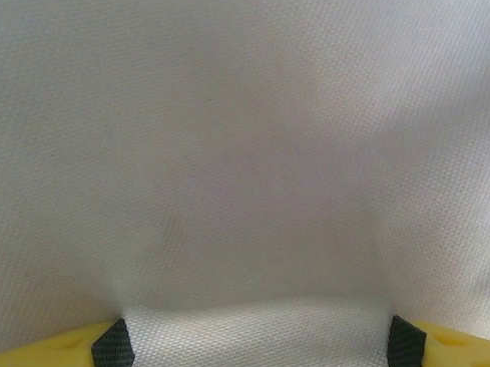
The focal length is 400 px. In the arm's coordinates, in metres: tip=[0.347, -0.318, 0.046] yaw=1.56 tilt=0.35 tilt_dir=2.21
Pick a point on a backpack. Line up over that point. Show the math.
Backpack: pixel (252, 135)
Going straight down, the gripper lands at: (256, 331)
Error right in the picture ≈ 0.001 m
Error up in the picture ≈ 0.047 m
Picture right, in the arm's axes = (cos(yaw), sin(yaw)) = (cos(1.56), sin(1.56)) = (0.011, 1.000)
Picture up, in the arm's axes = (-sin(yaw), cos(yaw)) = (-1.000, 0.011)
Move = error right × picture right + error up × picture up = 0.001 × (0.011, 1.000) + 0.047 × (-1.000, 0.011) = (-0.047, 0.002) m
Target = tip + move = (0.347, -0.318) + (-0.047, 0.002) = (0.300, -0.316) m
Length of the move = √((-0.047)² + 0.002²) = 0.047 m
Lined up to begin with (within 0.02 m)? 0.047 ≥ 0.02, so no
